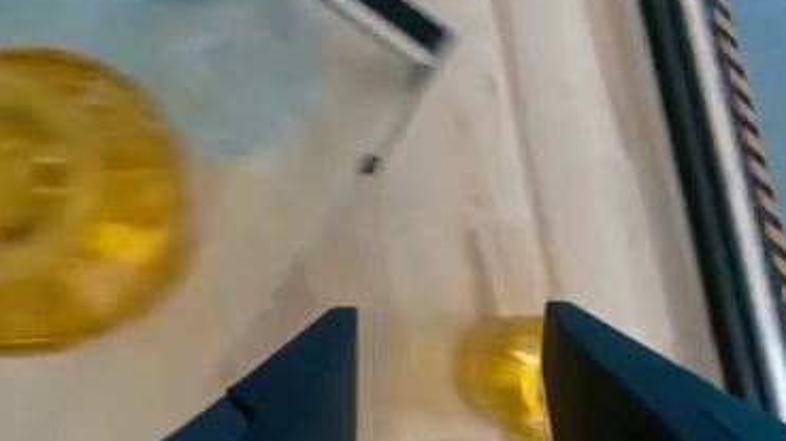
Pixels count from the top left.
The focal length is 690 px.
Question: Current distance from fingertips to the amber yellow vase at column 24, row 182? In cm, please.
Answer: 9.2

